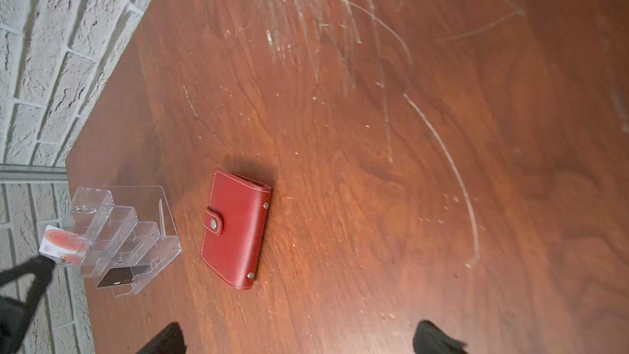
Is the gripper going to be short of the black card located at (x=117, y=277) even after moving 60 centimeters in the direction it points? Yes or no?
Answer:
no
need to line the fingers up with the black card located at (x=117, y=277), which way, left or right?
Answer:
I'd say left.
